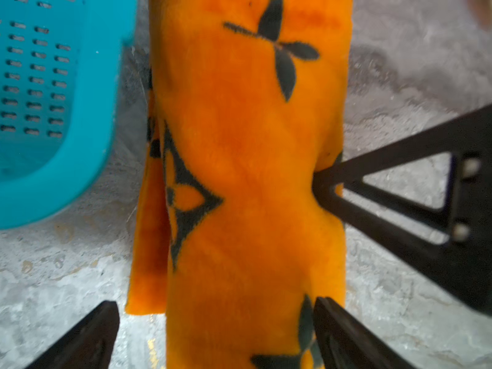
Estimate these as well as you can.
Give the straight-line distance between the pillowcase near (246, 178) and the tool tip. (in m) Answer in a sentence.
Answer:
Right now, the pillowcase near (246, 178) is 0.055 m from the gripper tips.
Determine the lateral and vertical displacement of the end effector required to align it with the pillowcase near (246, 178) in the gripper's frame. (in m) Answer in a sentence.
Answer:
The in-plane displacement from the gripper axis to the pillowcase near (246, 178) amounts to 0.013 m right and 0.047 m up.
